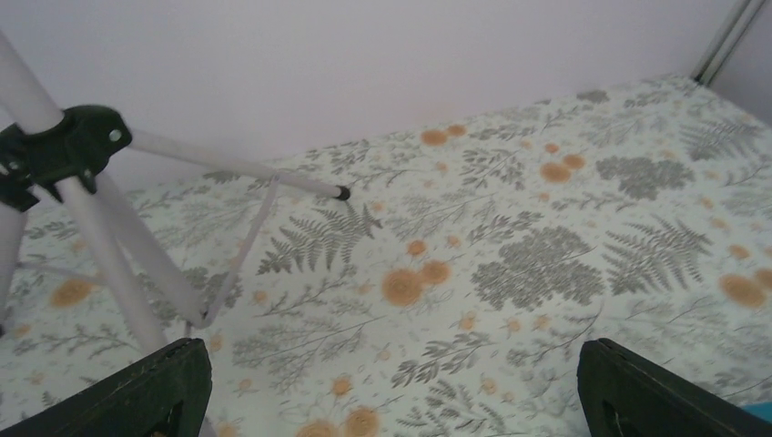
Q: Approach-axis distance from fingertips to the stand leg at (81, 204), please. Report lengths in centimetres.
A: 10.9 cm
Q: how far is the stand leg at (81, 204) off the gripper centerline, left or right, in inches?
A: Left: 6.3 in
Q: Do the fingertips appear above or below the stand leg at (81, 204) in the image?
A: Below
